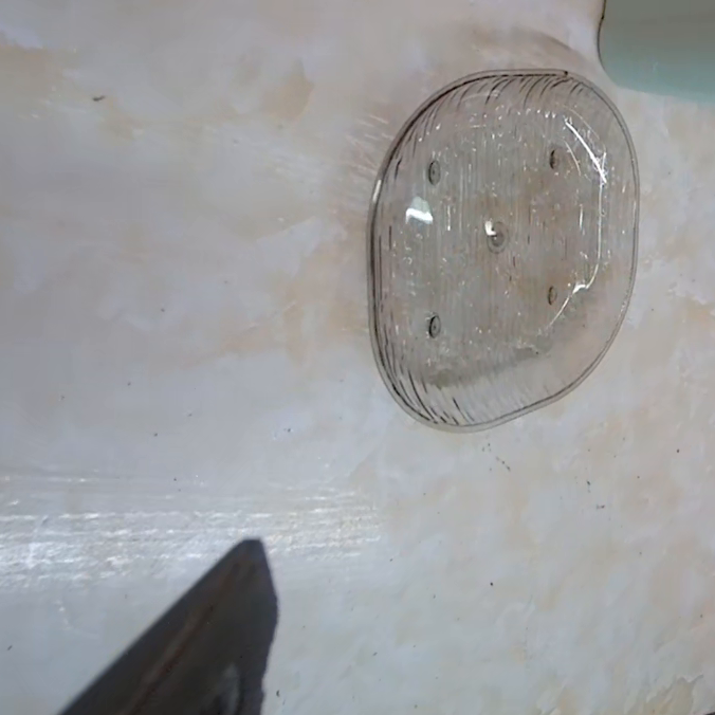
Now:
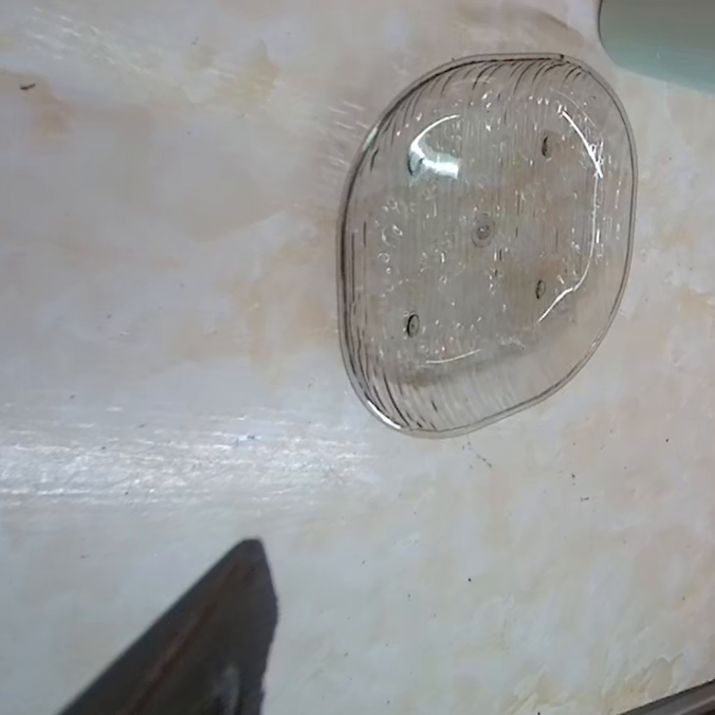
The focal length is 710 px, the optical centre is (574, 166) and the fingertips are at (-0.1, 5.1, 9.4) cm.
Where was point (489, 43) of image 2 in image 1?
[499, 62]
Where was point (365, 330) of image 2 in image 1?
[391, 329]
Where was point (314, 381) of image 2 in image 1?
[346, 376]
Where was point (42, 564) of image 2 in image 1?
[98, 543]
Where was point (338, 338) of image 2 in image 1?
[367, 335]
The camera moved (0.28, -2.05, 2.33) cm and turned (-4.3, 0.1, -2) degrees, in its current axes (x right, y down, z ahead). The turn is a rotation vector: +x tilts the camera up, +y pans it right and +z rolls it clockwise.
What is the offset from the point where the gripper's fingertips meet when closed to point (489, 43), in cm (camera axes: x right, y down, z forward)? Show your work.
Match in image 1: (499, 62)
Lens distortion: small
With the camera's turn undone = (499, 62) rotated by (4.3, -0.1, 2) degrees = (501, 4)
Disparity in y = 4 - 43 = -39 px
Pixels from centre = 4 - 166 = -162 px
Depth = (focal length · move down - pixels from centre · move ahead) / disparity = (710 · (-2.05) - (-162) · 2.33) / (-39) = (-1455.5 - (-377.46)) / (-39) = -1078.04 / (-39) = 27.6 cm
Right of the camera ≈ -3.3 cm
Down from the camera ≈ -4.5 cm
From the fingertips = (right, down, depth) - fingertips = (-3.3, -4.5, 27.6) - (-0.1, 5.1, 9.4) = (-3.2, -9.6, 18.2) cm
Would closing now pinch that exact spot? no
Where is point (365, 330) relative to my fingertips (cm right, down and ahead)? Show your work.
Match in image 1: (391, 329)
Lens distortion: small
With the camera's turn undone = (391, 329) rotated by (4.3, -0.1, 2) degrees = (388, 267)
Disparity in y = 267 - 330 = -63 px
Pixels from centre = 267 - 166 = 101 px
Depth = (focal length · move down - pixels from centre · move ahead) / disparity = (710 · (-2.05) - 101 · 2.33) / (-63) = (-1455.5 - 235.33) / (-63) = -1690.83 / (-63) = 26.8 cm
Right of the camera ≈ -7.8 cm
Down from the camera ≈ 5.8 cm
From the fingertips = (right, down, depth) - fingertips = (-7.8, 5.8, 26.8) - (-0.1, 5.1, 9.4) = (-7.7, 0.7, 17.4) cm
Would closing now pinch that exact spot? no
